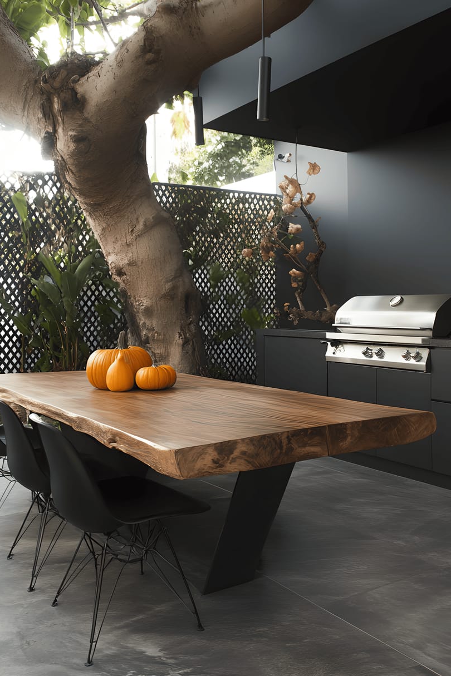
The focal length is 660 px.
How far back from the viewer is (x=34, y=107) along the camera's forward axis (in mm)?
4305

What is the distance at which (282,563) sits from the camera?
2.72m

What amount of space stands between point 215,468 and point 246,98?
3224 millimetres

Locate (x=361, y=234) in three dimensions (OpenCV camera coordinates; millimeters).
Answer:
(1176, -896, 5662)

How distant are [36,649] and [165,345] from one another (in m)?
3.02

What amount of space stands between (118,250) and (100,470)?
2.36m

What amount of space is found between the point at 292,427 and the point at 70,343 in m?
3.81

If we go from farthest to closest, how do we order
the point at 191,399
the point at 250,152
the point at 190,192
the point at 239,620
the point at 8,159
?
1. the point at 250,152
2. the point at 8,159
3. the point at 190,192
4. the point at 191,399
5. the point at 239,620

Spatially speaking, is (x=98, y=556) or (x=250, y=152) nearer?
(x=98, y=556)

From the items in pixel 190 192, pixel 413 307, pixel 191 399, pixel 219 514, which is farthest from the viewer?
pixel 190 192

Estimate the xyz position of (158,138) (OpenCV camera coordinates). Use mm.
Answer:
(-2086, -6267, 20376)

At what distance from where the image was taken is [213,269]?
6.16m

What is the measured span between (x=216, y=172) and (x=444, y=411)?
42.9 ft

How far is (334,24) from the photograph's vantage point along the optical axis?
3.58 metres

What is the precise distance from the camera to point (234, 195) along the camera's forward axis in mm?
6566

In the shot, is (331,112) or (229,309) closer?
(331,112)

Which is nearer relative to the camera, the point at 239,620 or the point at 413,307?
the point at 239,620

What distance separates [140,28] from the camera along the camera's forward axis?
3.79 m

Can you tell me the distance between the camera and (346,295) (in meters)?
5.91

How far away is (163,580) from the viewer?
252cm

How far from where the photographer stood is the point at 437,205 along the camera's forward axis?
4.88 m

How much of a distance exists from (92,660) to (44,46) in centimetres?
517

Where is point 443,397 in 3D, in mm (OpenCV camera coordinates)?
(1247, 339, 3794)
